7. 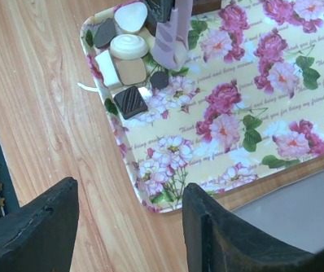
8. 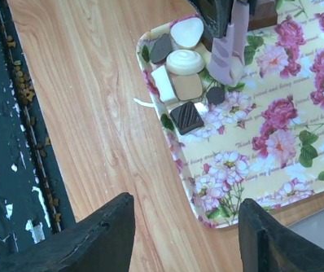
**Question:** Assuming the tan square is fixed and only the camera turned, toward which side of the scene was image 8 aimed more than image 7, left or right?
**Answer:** left

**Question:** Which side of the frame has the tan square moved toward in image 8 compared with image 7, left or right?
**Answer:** right

